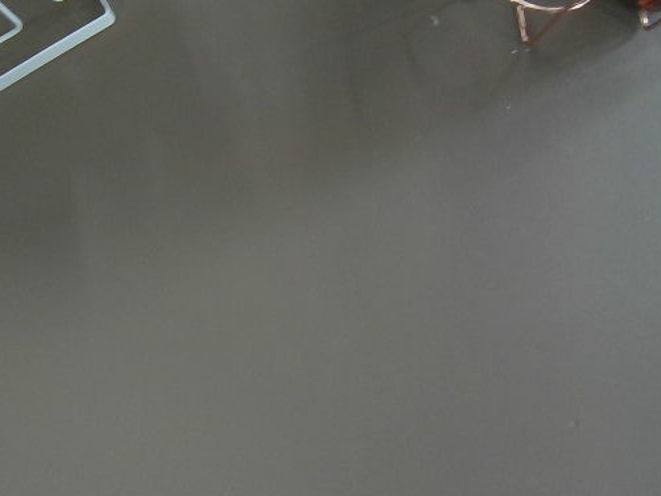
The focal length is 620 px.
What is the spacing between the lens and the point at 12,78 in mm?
429

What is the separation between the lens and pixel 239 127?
44.0 cm

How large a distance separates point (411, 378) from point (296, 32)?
258mm

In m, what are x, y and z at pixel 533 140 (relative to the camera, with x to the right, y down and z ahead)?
(0.145, -0.077, 0.452)

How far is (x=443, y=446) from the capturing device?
0.437 m

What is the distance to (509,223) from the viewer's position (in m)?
0.448

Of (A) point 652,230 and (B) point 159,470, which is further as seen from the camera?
(A) point 652,230

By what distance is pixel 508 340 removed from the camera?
444 mm

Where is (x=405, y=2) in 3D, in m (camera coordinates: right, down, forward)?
(0.054, -0.176, 0.452)

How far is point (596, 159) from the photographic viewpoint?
1.488ft

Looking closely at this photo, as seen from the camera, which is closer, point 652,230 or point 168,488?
point 168,488

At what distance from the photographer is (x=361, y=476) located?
433 millimetres

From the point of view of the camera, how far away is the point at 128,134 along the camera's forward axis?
435 millimetres

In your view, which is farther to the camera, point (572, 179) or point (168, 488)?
point (572, 179)

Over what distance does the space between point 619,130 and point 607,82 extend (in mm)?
36

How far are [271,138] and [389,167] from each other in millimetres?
87

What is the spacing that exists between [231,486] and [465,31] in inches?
14.30

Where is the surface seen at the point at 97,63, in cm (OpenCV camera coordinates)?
(-16.4, -13.0, 43.7)

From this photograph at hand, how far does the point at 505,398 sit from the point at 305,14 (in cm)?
30.8

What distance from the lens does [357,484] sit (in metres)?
0.432

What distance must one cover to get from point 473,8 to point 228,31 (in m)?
0.176
